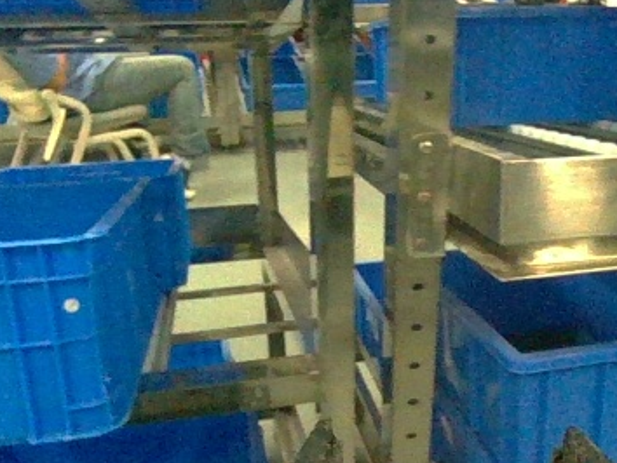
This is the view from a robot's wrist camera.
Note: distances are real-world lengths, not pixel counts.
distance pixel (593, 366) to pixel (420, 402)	7.8 inches
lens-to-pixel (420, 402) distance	31.1 inches
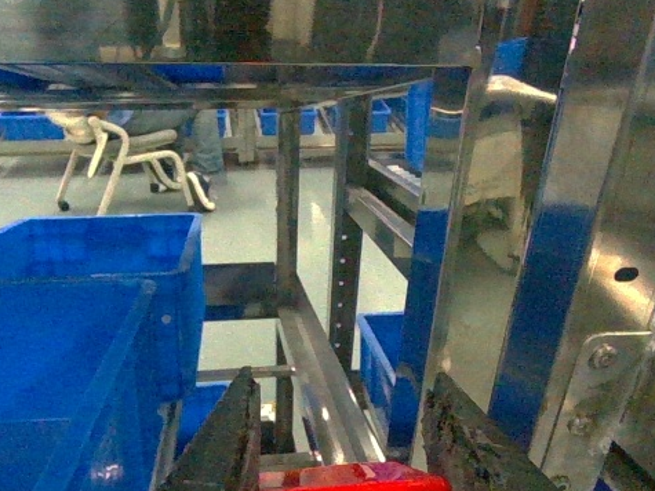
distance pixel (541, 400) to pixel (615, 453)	3.5 inches
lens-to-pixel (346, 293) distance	40.9 inches
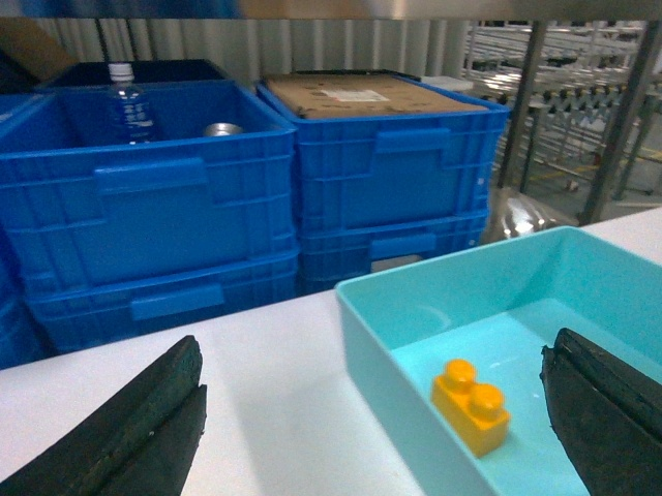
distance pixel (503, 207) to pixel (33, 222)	53.9 inches
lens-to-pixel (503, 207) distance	57.4 inches
